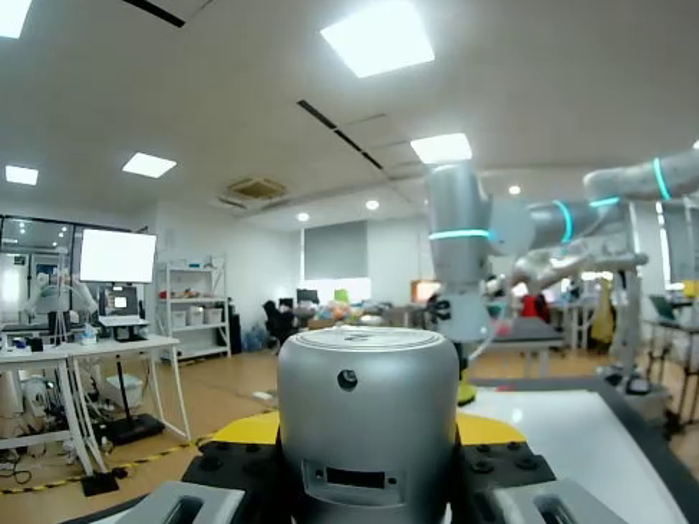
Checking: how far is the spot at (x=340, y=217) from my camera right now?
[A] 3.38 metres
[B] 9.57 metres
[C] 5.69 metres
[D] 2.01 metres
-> C
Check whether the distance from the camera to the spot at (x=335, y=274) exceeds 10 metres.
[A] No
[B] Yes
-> A
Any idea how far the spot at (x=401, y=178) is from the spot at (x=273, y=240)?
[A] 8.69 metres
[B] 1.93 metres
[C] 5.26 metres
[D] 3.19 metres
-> D
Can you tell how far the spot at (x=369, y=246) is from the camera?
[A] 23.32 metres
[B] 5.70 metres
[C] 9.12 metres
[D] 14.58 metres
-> B
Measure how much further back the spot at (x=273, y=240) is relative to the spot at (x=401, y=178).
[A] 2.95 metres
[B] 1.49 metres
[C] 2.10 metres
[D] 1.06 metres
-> C
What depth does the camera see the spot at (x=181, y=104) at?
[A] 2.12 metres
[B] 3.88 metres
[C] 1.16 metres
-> A
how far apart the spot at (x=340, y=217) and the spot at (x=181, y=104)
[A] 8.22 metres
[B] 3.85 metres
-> B
